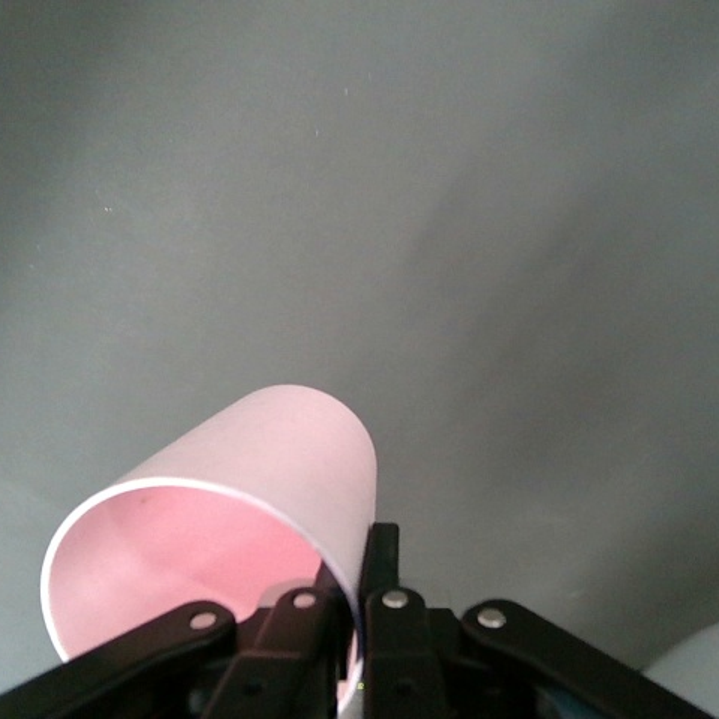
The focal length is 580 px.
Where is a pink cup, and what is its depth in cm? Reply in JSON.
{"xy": [231, 517], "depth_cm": 19.0}
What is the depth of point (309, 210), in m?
0.536
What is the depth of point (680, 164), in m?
0.519
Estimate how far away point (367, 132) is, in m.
0.503
